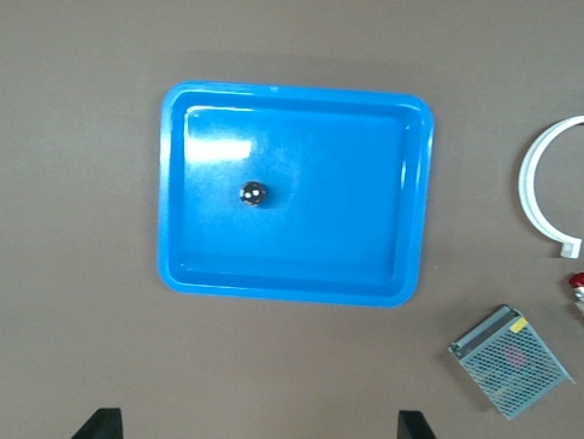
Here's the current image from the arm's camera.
the blue tray width = 0.335 metres
Distance (the capacitor near x=252, y=193, the blue tray near x=358, y=232) = 0.152 metres
